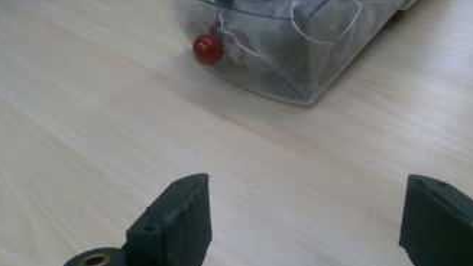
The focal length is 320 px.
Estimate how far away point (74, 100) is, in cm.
20.8
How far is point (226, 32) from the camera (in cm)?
17.3
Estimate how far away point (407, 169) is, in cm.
16.4
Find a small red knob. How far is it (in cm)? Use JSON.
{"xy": [209, 48], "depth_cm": 17.8}
